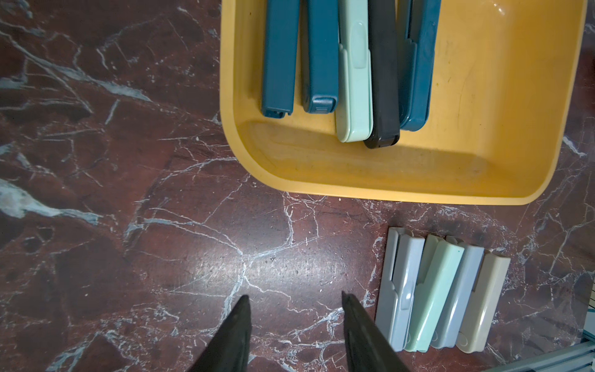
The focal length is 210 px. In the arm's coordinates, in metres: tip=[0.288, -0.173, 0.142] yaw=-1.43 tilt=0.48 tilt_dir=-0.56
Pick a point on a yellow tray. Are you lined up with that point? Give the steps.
Yellow tray: at (480, 155)
Going straight down, the gripper lands at: (257, 224)
Offset right in the image: about 0.303 m
Offset up in the image: about 0.067 m
Image right, in the arm's axes = (cos(yaw), sin(yaw)) = (cos(-1.43), sin(-1.43)) = (0.140, -0.990)
Image up, in the arm's axes = (-sin(yaw), cos(yaw)) = (0.990, 0.140)
Move = offset right * image right + offset up * image up = 0.303 * (0.140, -0.990) + 0.067 * (0.990, 0.140) = (0.109, -0.291) m
New position = tip + move = (0.288, -0.173) + (0.109, -0.291) = (0.397, -0.464) m
Distance to move = sqrt(0.109^2 + (-0.291)^2) = 0.311 m
Lined up (within 0.02 m)? 0.311 >= 0.02, so no
